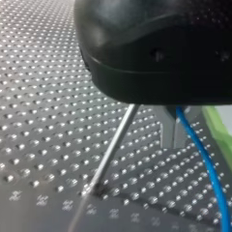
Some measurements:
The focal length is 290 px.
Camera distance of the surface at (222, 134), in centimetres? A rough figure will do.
roughly 47 cm
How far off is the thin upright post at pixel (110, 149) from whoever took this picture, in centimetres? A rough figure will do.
roughly 24 cm
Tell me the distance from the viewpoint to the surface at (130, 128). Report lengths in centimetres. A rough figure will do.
roughly 38 cm
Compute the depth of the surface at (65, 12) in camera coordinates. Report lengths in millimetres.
roughly 677 mm
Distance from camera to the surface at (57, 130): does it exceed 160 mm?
yes
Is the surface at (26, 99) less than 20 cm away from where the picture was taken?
no
